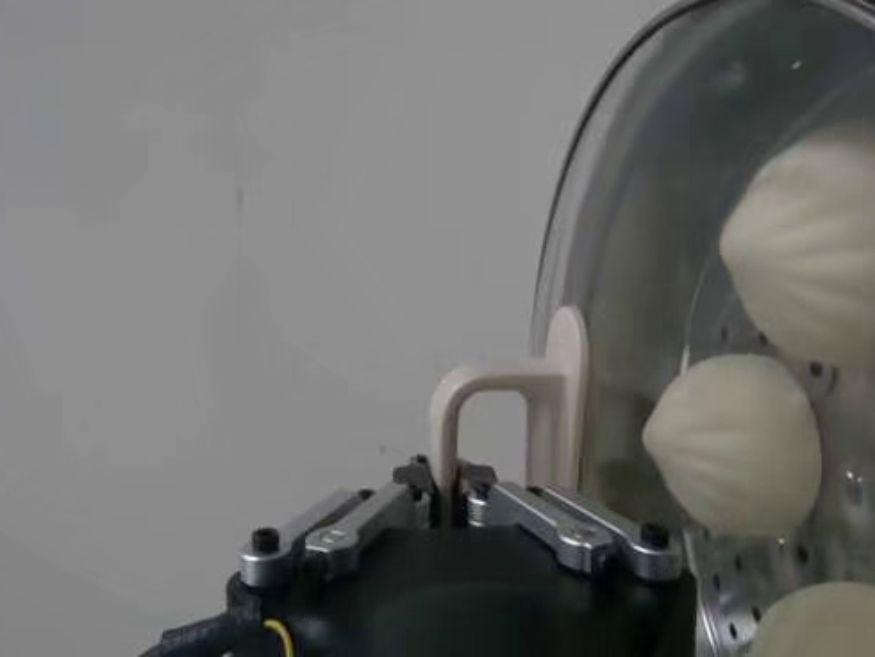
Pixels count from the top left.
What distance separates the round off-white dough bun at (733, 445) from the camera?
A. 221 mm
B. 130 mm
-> A. 221 mm
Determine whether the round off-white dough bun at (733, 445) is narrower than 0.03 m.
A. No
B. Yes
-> A. No
